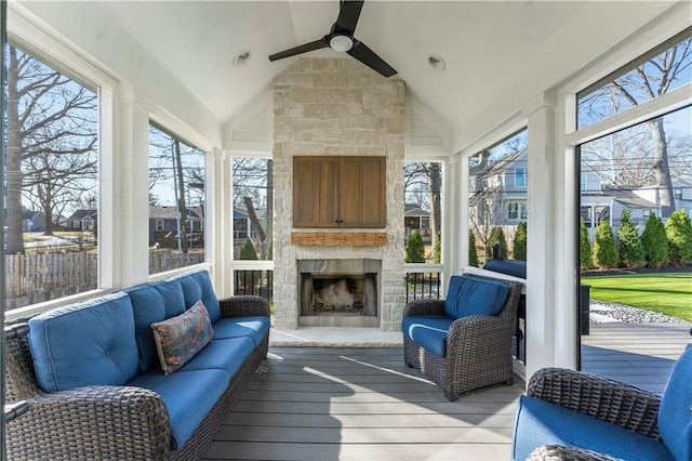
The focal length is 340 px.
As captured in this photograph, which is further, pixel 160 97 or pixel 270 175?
pixel 270 175

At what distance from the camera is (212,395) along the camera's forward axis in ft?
6.37

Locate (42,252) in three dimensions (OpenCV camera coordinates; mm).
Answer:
(-1804, 132, 2035)

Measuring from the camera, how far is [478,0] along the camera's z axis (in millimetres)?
2584

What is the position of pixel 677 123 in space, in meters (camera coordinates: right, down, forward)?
(1.77, -0.57, 1.83)

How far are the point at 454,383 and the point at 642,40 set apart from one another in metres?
2.58

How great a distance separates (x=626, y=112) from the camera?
206cm

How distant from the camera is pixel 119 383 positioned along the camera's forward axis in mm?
1890

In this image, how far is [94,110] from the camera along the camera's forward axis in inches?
96.3

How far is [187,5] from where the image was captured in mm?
2643

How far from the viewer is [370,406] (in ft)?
8.80

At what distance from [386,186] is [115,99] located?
3035 mm

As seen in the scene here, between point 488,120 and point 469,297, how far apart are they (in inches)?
73.0

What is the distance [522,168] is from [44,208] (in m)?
3.70

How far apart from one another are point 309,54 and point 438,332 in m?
3.72

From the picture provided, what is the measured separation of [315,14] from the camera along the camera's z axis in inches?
140

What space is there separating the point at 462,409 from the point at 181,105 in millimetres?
3752

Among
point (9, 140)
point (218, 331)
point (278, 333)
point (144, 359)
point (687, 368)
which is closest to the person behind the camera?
point (687, 368)

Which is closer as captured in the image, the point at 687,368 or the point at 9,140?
the point at 687,368

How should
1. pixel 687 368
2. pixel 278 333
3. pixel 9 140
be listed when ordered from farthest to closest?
pixel 278 333 → pixel 9 140 → pixel 687 368

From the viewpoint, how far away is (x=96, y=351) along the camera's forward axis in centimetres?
179

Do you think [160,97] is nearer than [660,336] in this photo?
No

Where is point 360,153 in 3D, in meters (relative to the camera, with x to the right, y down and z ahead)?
(0.19, -1.02, 4.54)
